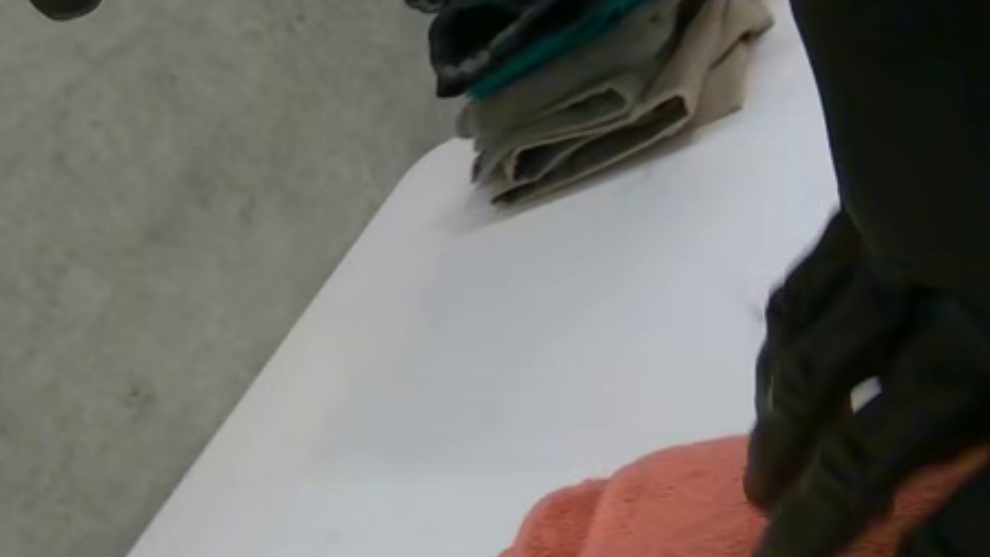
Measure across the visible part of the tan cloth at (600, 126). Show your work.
Real size ≈ 25.1 cm
Opposite edges: (500, 202), (763, 5)
Apparent size = √((763 - 500)² + (202 - 5)²) = 329 px
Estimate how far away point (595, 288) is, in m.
0.518
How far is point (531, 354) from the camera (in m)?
0.506
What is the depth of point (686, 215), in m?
0.518
